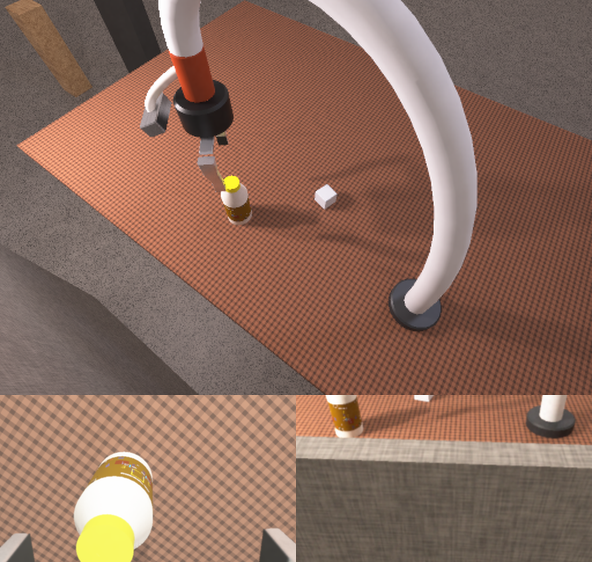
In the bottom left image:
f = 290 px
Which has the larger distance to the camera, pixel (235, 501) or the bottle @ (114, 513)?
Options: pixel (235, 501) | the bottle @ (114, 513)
pixel (235, 501)
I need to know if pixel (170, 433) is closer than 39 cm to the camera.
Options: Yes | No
Yes
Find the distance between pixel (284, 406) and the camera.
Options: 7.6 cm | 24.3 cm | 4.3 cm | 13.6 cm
24.3 cm
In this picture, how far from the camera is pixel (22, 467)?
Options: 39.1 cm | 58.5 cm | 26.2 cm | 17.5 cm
26.2 cm
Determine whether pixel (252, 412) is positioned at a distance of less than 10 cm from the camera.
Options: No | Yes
No
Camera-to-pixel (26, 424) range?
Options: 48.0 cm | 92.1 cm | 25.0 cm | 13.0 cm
25.0 cm
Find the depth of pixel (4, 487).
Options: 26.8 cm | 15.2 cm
26.8 cm
